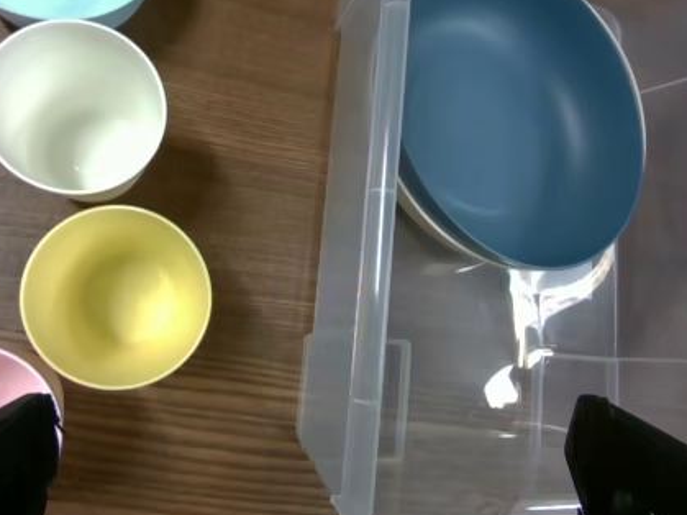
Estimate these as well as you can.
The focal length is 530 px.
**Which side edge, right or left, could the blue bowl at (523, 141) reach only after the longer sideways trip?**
left

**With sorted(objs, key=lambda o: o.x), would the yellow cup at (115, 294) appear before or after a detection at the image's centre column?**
before

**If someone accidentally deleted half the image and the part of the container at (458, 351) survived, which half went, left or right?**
left

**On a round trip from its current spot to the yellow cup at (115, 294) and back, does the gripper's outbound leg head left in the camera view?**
yes

